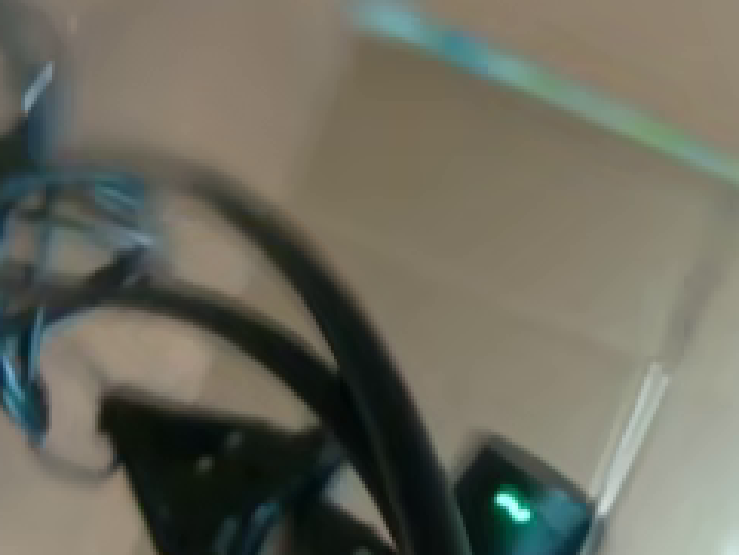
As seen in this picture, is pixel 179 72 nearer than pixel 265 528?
No

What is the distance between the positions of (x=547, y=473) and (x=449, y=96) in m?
0.71

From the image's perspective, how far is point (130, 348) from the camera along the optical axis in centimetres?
79.3

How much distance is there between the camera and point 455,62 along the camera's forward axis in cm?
107.8

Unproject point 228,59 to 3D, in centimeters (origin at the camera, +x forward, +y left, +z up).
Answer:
(75.2, 9.9, 15.5)

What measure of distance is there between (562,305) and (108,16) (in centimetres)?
61.2

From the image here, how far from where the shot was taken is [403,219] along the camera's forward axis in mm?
1064

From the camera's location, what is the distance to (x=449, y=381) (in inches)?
41.00

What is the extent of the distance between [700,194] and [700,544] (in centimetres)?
37.2

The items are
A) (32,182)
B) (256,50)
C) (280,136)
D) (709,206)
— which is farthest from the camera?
(709,206)

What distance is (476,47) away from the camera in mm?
1024

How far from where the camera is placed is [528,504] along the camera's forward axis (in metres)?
0.42

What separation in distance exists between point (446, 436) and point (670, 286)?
0.937 feet

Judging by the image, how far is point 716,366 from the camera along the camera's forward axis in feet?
3.35

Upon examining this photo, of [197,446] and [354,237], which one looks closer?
[197,446]

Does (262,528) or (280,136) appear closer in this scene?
(262,528)

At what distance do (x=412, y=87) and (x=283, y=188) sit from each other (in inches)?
6.96

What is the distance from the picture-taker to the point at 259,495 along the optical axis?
1.410 feet

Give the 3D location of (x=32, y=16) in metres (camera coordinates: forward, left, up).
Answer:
(0.491, 0.152, 0.118)

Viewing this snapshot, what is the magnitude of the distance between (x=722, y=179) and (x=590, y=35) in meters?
0.27

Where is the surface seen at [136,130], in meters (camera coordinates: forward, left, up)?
(0.647, 0.141, 0.089)

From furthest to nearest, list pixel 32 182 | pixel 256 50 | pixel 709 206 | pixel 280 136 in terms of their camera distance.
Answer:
pixel 709 206
pixel 280 136
pixel 256 50
pixel 32 182

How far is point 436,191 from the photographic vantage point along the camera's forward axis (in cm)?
106.4
